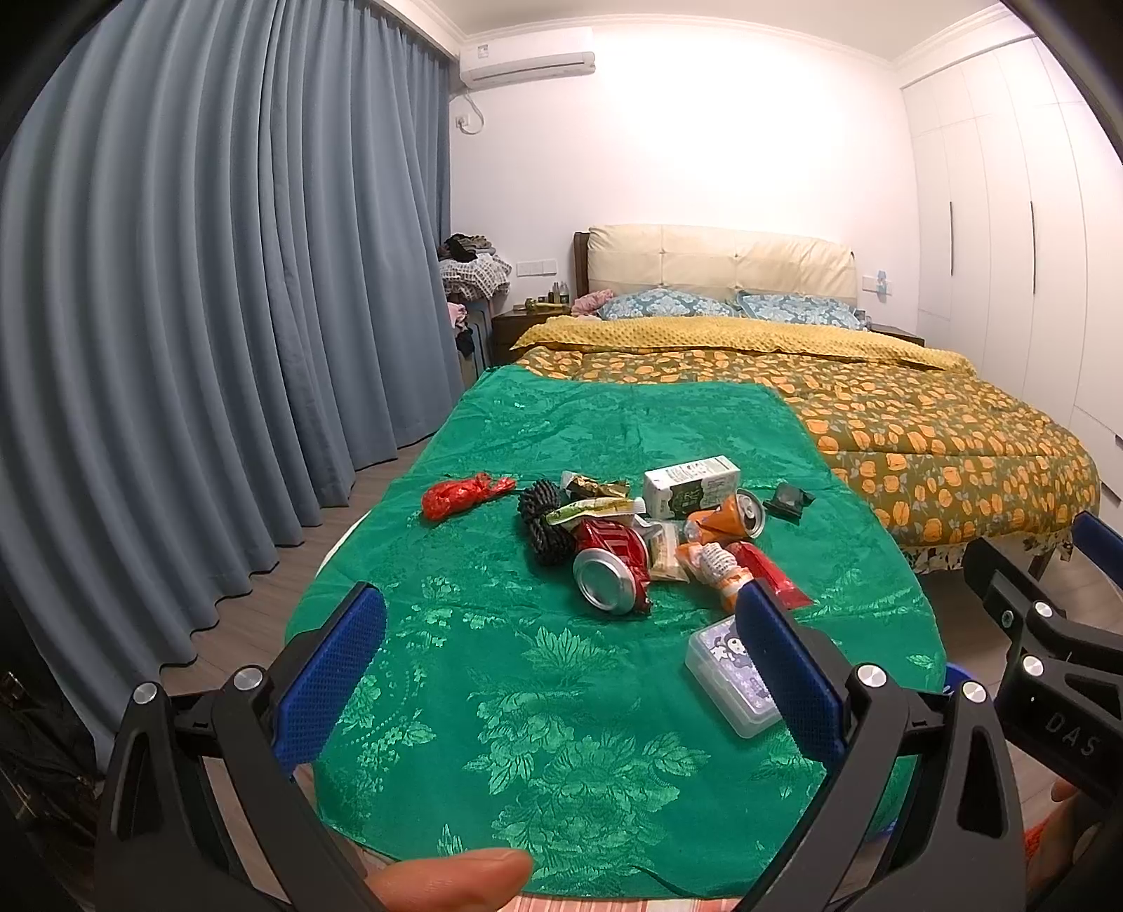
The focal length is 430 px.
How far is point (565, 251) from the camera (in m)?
2.422
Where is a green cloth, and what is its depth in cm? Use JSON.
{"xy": [509, 713], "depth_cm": 27.6}
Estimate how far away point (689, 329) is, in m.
1.344
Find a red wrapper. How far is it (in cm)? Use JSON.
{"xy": [750, 555], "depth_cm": 37.2}
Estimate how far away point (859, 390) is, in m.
0.903
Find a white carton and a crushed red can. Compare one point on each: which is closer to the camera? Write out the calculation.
White carton: at (684, 489), depth: about 47.9 cm
Crushed red can: at (610, 565), depth: about 34.7 cm
Depths: 34.7 < 47.9
Answer: crushed red can
